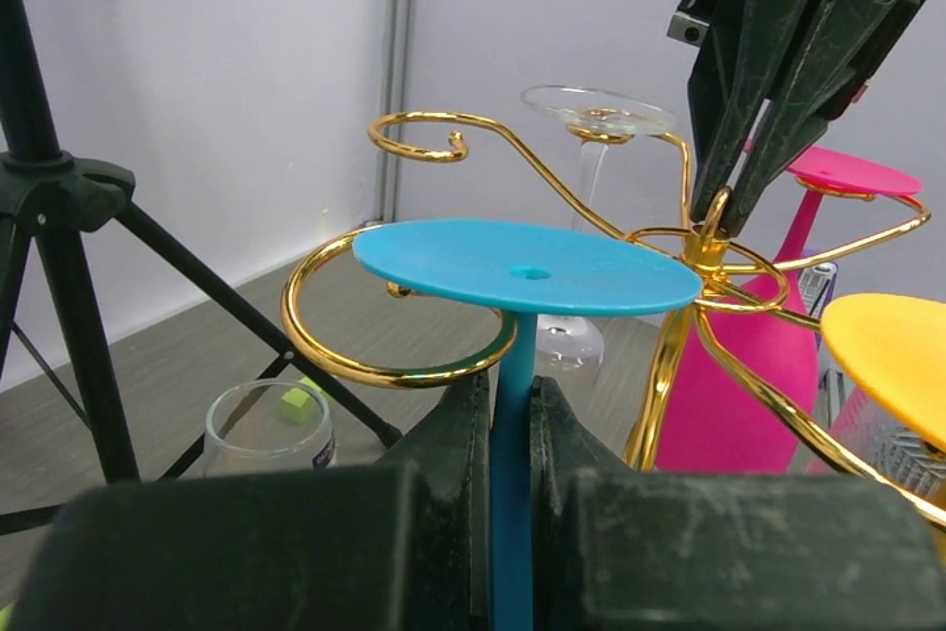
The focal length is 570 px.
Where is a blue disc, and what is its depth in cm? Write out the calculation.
Location: (509, 266)
Edges: (353, 246), (700, 290)
Apparent size = sqrt((700 - 353)**2 + (290 - 246)**2) = 350 px
Actual size ~ 7.1 cm
Depth = focal length * actual size / apparent size = 570 * 7.1 / 350 = 11.6 cm
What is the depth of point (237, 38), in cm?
60.5
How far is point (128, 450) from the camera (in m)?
0.372
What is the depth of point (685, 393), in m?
0.289
